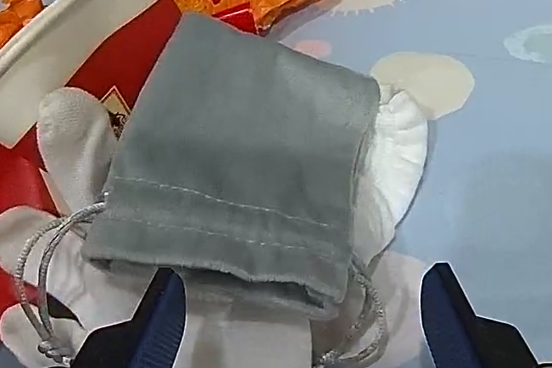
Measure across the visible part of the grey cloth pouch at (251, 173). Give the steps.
Physical size ≈ 6.9 cm
Opposite edges: (124, 130), (354, 209)
Size in the image = √((354 - 124)² + (209 - 130)²) = 243 px
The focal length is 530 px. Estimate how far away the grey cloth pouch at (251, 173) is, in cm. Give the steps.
Depth = focal length · physical size / size in the image = 530 · 6.9 / 243 = 15.0 cm
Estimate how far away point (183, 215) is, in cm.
12.9
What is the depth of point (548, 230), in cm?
17.0
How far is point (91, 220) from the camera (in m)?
0.126
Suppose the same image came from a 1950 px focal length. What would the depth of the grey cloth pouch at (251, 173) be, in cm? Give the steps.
Depth = focal length · physical size / size in the image = 1950 · 6.9 / 243 = 55.4 cm
